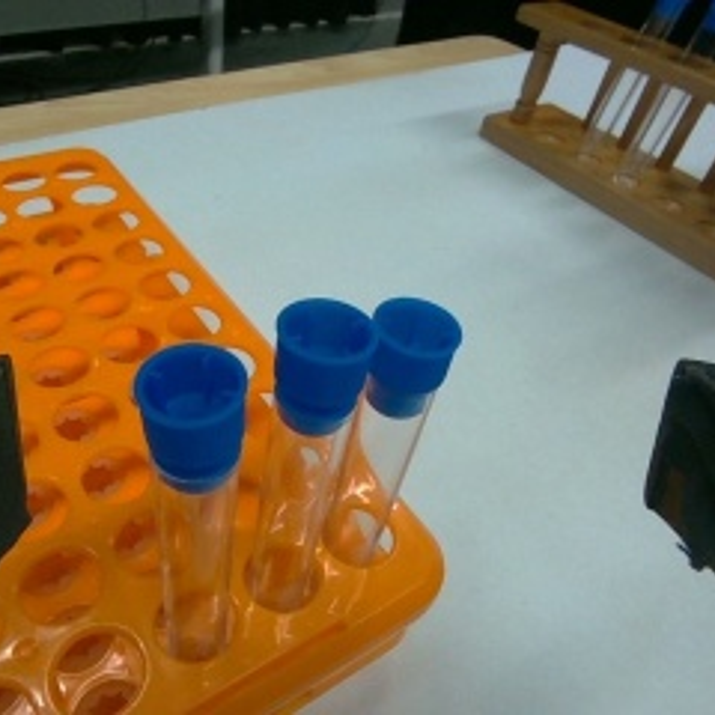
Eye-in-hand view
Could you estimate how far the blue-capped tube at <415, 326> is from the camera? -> 121 mm
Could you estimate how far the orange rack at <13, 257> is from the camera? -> 236 mm
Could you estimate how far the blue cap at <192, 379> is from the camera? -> 96 mm
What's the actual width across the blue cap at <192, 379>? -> 14 mm
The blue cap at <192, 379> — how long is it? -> 23 mm
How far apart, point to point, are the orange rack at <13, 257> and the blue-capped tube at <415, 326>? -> 170 mm
